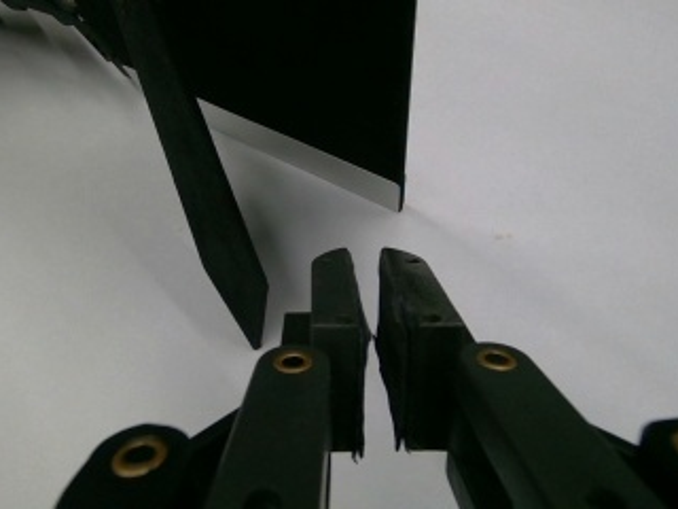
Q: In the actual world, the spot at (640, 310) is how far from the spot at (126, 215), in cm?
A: 23.4
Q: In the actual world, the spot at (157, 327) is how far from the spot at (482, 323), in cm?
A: 13.4
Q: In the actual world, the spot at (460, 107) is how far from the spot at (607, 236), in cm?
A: 10.1
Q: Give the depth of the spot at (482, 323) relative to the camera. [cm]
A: 19.3
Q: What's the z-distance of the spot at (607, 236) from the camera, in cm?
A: 21.7
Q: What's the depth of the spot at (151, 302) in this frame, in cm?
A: 19.3
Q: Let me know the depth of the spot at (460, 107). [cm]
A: 25.6
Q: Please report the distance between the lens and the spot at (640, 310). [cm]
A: 19.9
